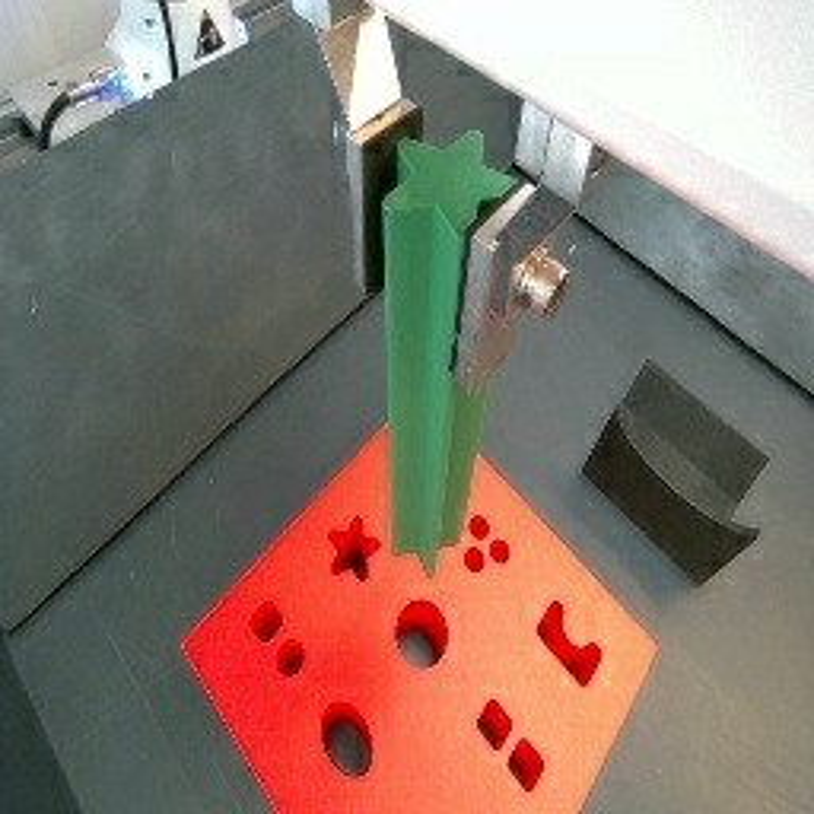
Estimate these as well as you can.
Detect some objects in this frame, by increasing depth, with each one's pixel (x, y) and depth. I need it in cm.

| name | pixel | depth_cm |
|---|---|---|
| red board with holes | [348, 678] | 32.2 |
| black curved block | [675, 469] | 46.0 |

